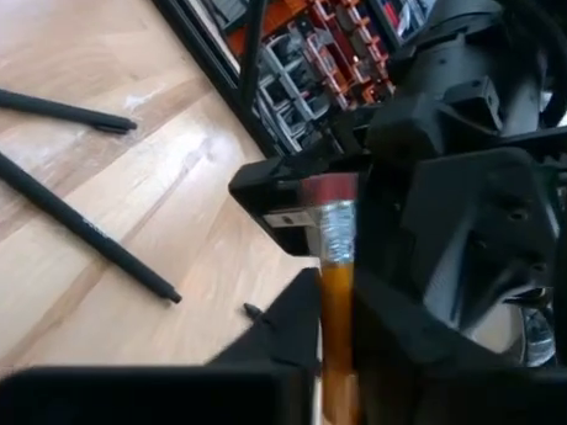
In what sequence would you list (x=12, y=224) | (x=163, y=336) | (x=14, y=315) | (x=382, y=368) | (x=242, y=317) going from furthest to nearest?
(x=242, y=317) → (x=163, y=336) → (x=12, y=224) → (x=14, y=315) → (x=382, y=368)

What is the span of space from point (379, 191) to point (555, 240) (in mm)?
54

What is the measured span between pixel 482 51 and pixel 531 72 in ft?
0.072

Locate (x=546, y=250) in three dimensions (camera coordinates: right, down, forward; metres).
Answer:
(0.078, 0.011, 0.115)

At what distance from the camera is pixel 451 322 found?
11.0cm

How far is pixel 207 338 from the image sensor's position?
0.920 feet

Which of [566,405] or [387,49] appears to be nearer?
[566,405]

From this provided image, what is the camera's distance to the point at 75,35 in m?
0.324

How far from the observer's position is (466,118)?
0.127 m

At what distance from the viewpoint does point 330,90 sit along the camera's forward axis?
2.090 metres

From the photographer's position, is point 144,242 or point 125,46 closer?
point 144,242

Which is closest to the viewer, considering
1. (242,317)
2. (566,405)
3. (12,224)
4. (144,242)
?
(566,405)

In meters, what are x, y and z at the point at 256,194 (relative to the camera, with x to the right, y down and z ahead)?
(-0.012, -0.009, 0.187)

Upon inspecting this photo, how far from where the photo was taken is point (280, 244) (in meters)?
0.214

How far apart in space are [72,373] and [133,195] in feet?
0.885

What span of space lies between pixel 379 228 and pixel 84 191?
0.197 meters

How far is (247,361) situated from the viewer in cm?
5.9

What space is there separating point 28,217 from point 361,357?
0.194 m

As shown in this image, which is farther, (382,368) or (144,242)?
(144,242)

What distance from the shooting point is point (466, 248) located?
0.383 ft

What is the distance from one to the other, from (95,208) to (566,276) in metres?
0.244

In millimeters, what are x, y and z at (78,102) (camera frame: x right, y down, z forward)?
(-146, -78, 286)

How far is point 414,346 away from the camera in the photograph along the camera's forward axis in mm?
63
